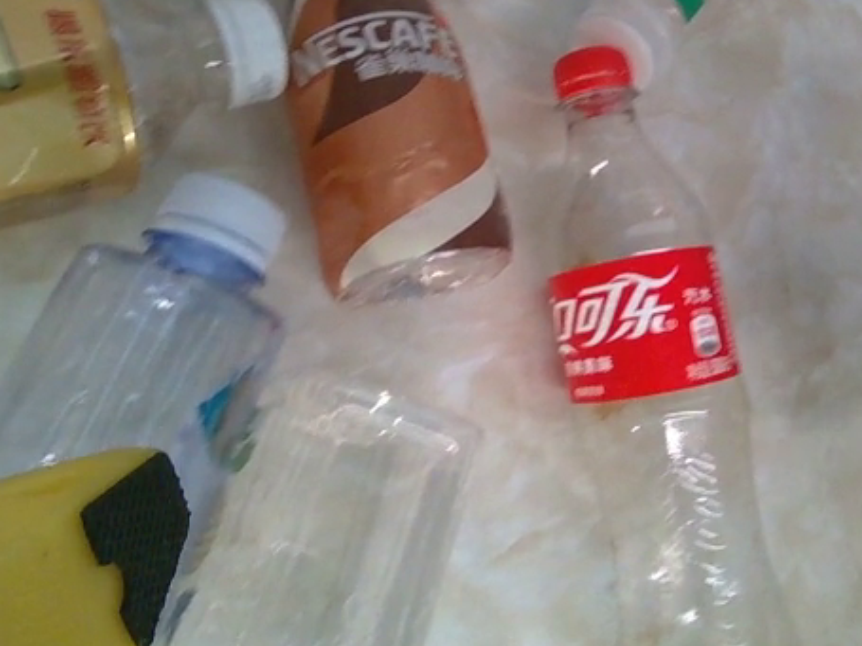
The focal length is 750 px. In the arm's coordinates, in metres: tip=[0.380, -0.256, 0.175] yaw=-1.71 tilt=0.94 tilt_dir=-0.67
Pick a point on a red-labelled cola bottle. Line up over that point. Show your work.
Red-labelled cola bottle: at (639, 321)
Spot straight below the gripper: (242, 475)
Gap right in the picture ≈ 0.104 m
Gap up in the picture ≈ 0.049 m
Picture right, in the arm's axes = (cos(yaw), sin(yaw)) = (cos(-1.71), sin(-1.71)) = (-0.139, -0.990)
Picture up, in the arm's axes = (-sin(yaw), cos(yaw)) = (0.990, -0.139)
Move = gap right · picture right + gap up · picture up = 0.104 · (-0.139, -0.990) + 0.049 · (0.990, -0.139) = (0.034, -0.110) m
Goal = tip + move = (0.380, -0.256) + (0.034, -0.110) = (0.414, -0.366) m
Length of the move = √(0.034² + (-0.110)²) = 0.115 m
Lined up before moving (within 0.02 m)? 0.115 ≥ 0.02, so no
